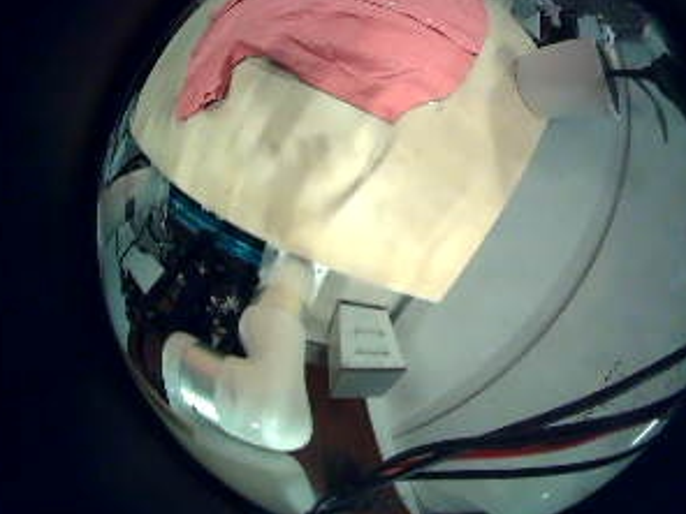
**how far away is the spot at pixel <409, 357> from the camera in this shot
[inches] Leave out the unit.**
39.2

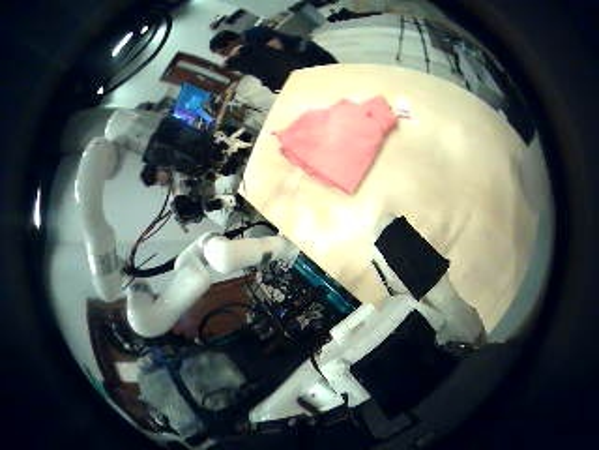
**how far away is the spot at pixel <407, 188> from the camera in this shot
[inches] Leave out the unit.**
11.4

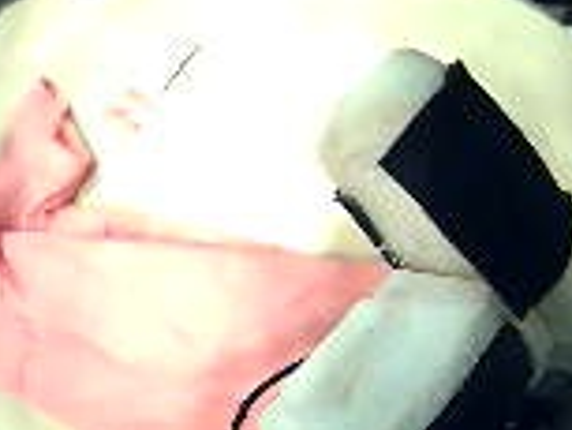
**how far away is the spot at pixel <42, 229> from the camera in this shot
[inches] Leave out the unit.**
7.1

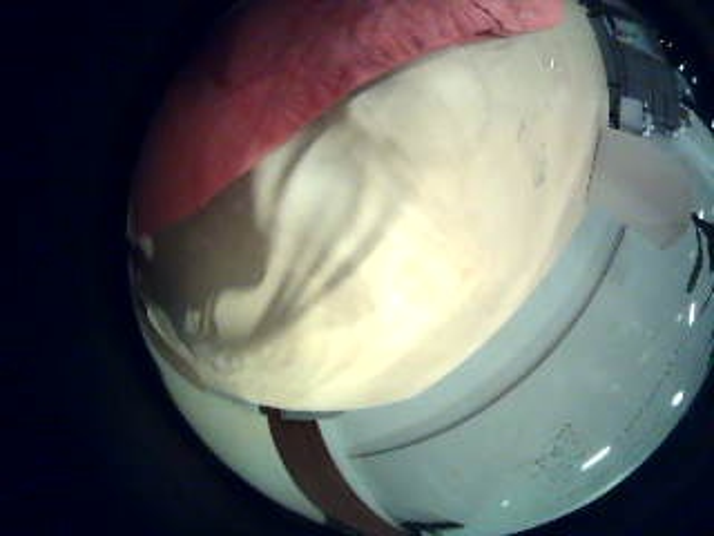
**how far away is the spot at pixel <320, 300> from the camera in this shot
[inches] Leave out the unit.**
2.4

